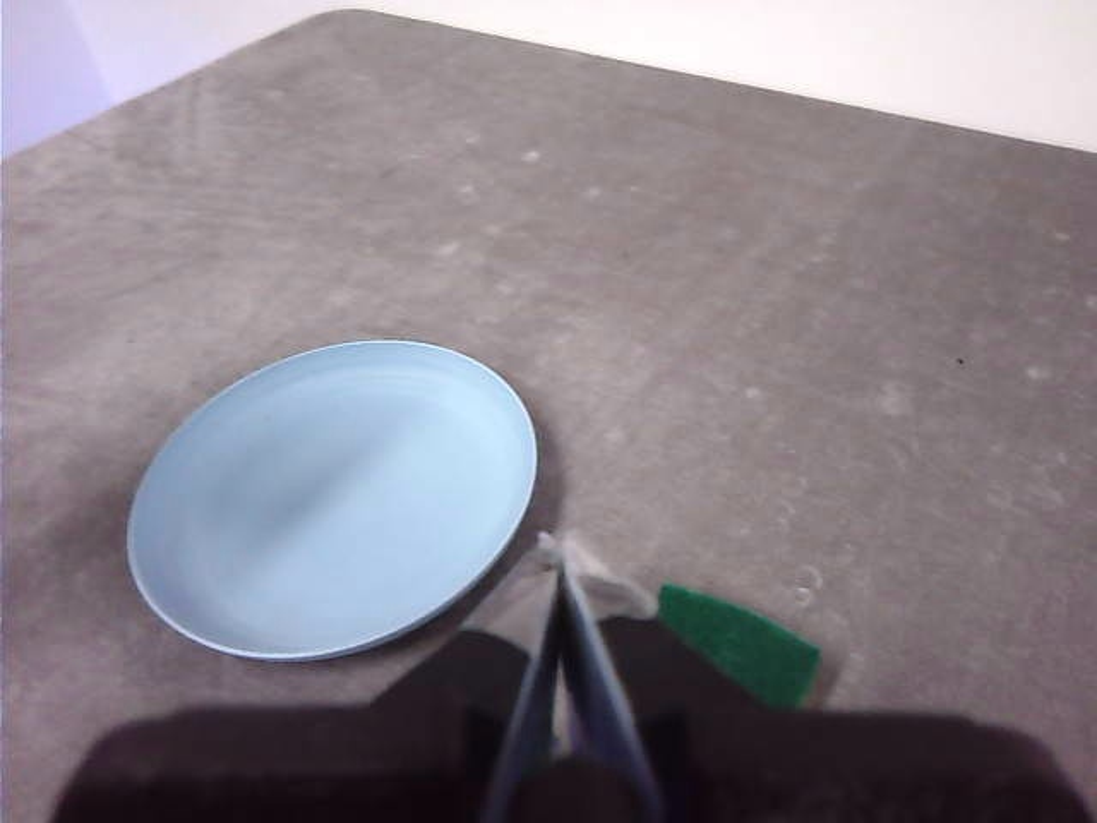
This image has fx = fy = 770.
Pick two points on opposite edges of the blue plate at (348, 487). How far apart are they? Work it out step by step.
True size ≈ 19.7 cm
Opposite edges: (144, 594), (521, 406)
Size in the image = sqrt((521 - 144)^2 + (594 - 406)^2) = 421 px
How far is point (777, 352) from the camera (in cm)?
46.4
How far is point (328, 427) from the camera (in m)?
0.436
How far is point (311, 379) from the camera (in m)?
0.450
